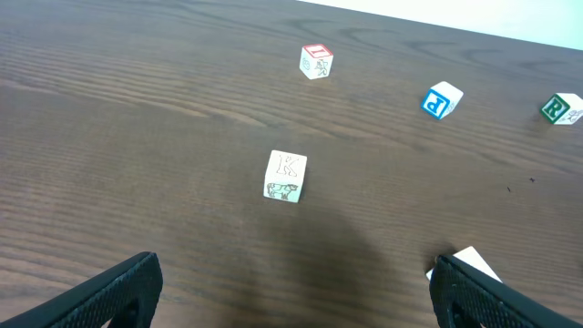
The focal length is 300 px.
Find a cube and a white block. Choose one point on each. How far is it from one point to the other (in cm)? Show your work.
Cube: pixel (316, 58), depth: about 35.6 cm
White block: pixel (470, 251), depth: about 21.3 cm
Difference across the image: about 21.6 cm
Depth difference = 35.6 - 21.3 = 14.3 cm
Distance = sqrt(difference across the image^2 + depth difference^2) = sqrt(21.6^2 + 14.3^2) = 25.9 cm
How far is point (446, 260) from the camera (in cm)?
8.8
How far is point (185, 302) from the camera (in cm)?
19.4
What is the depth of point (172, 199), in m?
0.242
